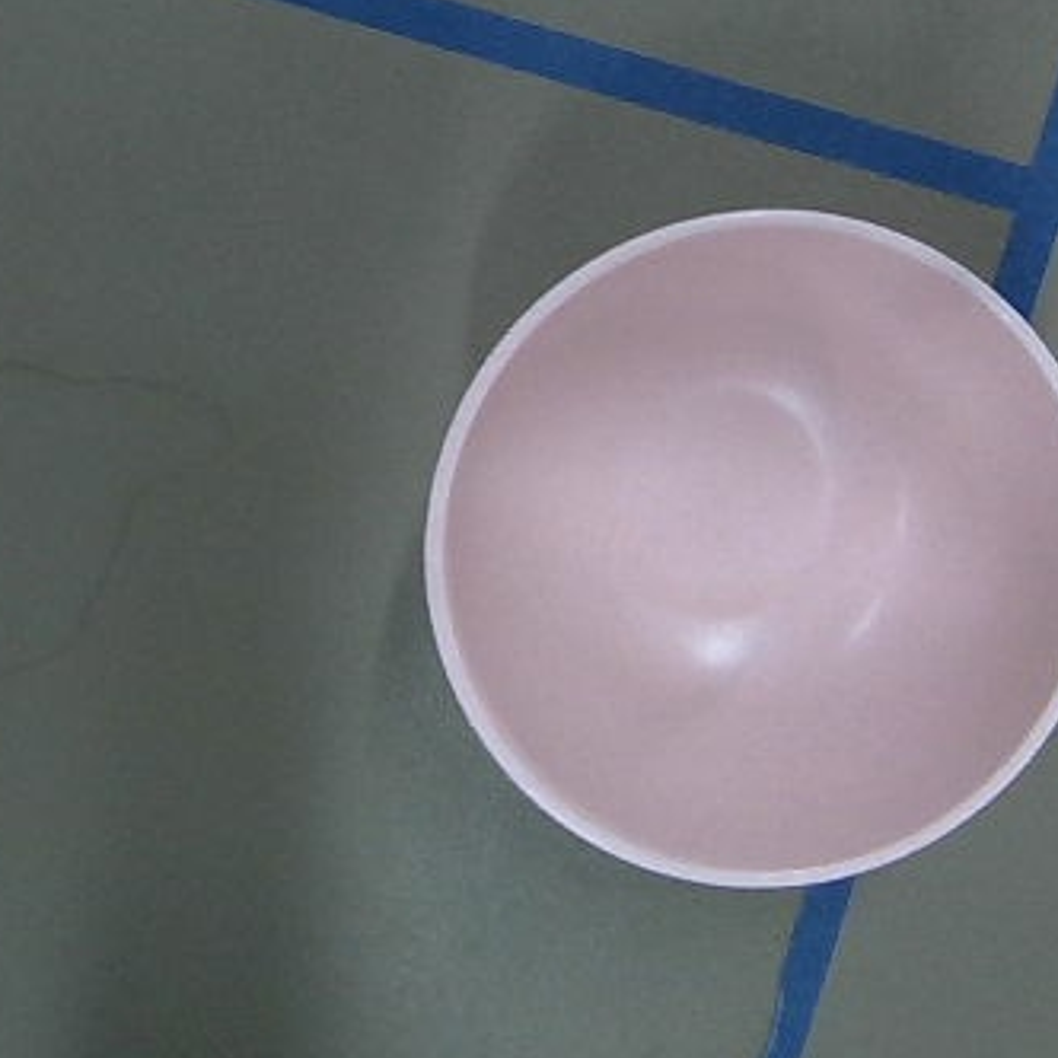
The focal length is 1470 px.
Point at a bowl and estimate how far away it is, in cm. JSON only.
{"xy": [772, 505], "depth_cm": 31.4}
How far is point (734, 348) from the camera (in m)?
0.305
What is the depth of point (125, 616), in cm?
32.2
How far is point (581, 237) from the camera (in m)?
0.319
